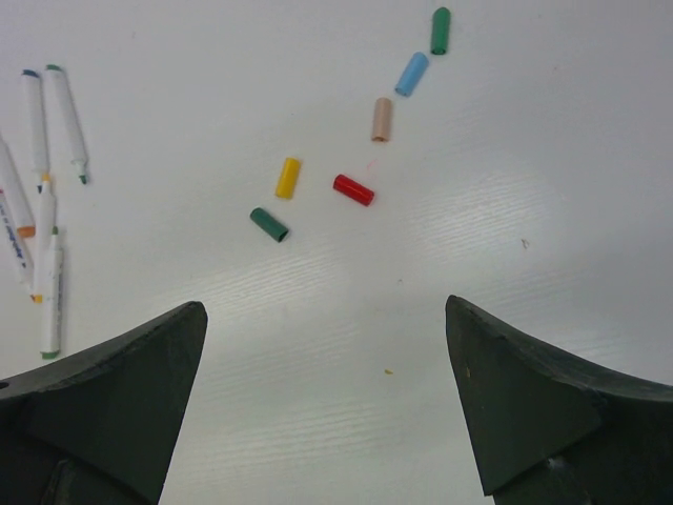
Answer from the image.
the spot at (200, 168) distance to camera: 33.5 centimeters
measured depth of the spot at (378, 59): 31.4 centimeters
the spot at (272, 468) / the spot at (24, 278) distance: 26.4 centimeters
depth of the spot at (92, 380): 8.1 centimeters
